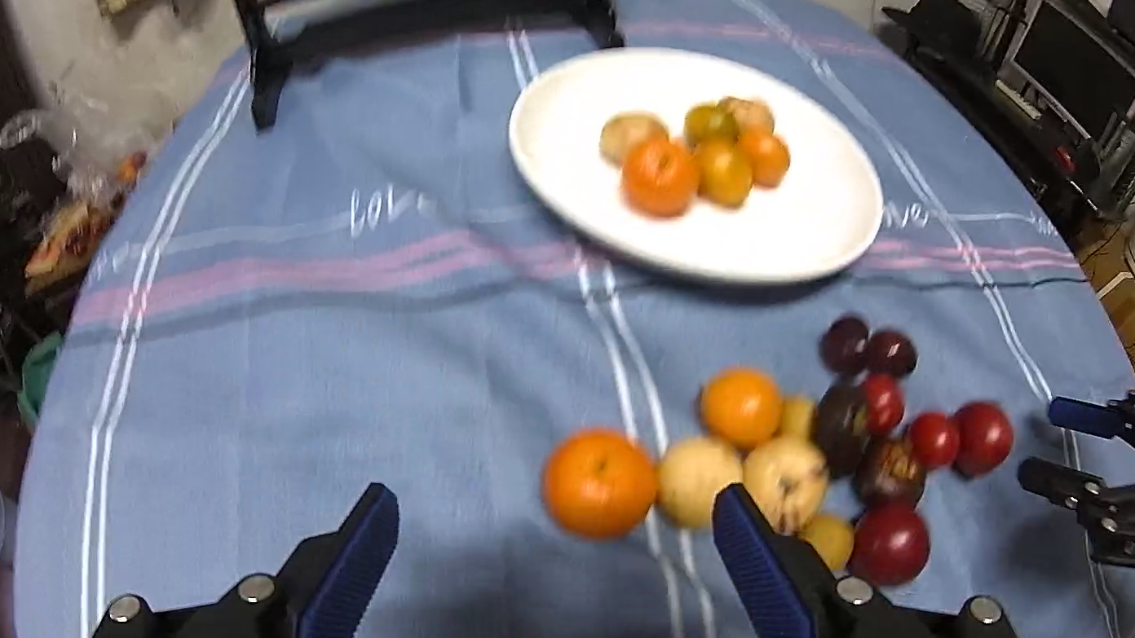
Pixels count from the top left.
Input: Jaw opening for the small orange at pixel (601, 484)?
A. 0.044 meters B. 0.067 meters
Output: A. 0.044 meters
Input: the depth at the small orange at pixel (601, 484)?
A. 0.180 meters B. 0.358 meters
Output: A. 0.180 meters
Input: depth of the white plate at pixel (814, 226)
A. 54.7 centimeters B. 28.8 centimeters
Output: B. 28.8 centimeters
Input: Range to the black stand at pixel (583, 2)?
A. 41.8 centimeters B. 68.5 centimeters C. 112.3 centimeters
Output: A. 41.8 centimeters
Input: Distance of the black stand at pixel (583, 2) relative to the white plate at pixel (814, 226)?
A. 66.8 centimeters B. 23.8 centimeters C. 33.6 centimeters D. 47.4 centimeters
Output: C. 33.6 centimeters
